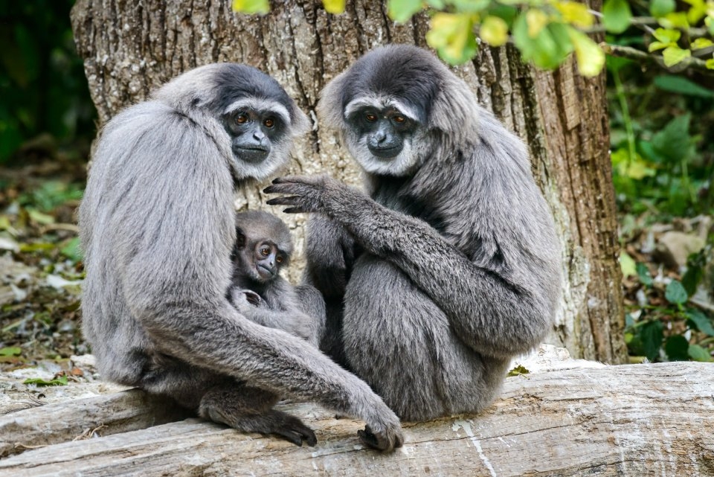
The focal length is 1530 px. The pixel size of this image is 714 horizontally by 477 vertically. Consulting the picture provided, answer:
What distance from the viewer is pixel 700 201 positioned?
2589 cm

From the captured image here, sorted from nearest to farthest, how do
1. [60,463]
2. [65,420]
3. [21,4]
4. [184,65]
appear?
[60,463], [65,420], [184,65], [21,4]

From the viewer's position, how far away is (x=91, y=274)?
37.8 ft

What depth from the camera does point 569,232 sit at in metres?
17.3

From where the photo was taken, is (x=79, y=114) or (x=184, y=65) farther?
(x=79, y=114)

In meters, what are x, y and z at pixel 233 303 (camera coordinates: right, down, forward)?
(-0.91, 0.48, 11.29)

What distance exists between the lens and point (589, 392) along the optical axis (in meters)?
12.5

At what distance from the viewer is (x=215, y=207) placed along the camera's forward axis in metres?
10.5

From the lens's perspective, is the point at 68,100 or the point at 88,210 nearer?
the point at 88,210

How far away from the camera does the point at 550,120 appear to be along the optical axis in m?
16.8

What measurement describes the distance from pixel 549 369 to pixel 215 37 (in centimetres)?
486

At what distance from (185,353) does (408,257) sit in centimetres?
191

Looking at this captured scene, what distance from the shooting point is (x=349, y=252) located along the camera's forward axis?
1310cm

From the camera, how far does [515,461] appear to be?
11.7 m

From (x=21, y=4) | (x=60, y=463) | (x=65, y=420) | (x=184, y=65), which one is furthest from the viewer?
(x=21, y=4)

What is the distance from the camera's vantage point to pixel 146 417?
39.0 feet

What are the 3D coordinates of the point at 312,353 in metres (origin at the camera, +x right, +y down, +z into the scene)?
(-0.31, 0.80, 10.71)

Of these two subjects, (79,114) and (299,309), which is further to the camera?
(79,114)

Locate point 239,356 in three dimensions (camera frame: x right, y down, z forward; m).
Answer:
(-0.79, 0.80, 10.30)

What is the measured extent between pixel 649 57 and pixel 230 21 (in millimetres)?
4865

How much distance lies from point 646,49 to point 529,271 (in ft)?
57.4

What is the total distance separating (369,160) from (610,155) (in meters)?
6.19

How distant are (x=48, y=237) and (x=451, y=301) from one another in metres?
14.9
